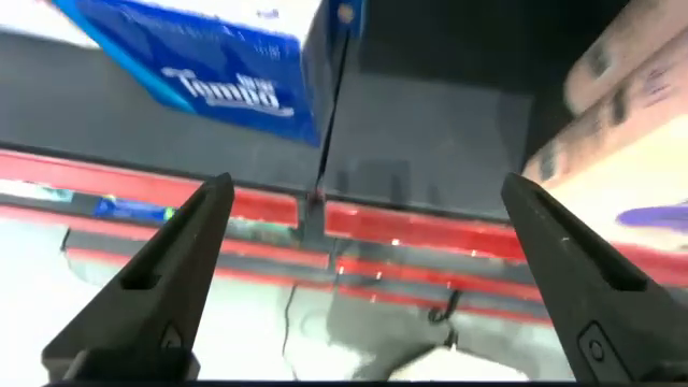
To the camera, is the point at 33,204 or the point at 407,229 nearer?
the point at 407,229

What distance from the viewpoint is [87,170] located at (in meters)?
0.321

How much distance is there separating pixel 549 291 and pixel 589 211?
0.205 m

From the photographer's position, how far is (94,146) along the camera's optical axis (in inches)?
12.69

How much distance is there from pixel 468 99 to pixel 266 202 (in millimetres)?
215

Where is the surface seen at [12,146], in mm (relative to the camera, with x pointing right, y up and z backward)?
(-310, 48, -323)

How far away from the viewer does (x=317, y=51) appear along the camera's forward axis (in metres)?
0.221

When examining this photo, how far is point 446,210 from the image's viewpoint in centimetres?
30.9

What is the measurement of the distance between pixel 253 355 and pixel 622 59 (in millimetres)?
1284

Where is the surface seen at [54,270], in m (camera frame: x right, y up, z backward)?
(-1.051, -0.258, -1.252)

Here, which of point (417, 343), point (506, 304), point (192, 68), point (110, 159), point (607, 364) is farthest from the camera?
point (417, 343)

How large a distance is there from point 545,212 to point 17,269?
1712 millimetres

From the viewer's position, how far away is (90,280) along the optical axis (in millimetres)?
1228

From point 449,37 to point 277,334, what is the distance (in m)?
1.144

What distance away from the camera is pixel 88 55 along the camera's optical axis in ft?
1.154

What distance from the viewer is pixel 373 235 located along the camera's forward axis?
33.2 cm

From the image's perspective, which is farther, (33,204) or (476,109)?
(33,204)

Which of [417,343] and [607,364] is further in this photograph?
[417,343]

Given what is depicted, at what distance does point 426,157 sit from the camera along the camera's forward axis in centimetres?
32.4

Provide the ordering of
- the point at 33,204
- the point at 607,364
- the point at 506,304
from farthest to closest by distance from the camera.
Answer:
the point at 506,304
the point at 33,204
the point at 607,364

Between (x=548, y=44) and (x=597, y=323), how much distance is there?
36.5 centimetres

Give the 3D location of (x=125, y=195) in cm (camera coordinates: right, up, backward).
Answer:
(-21.4, 0.3, -33.8)

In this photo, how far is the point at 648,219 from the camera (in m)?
0.251
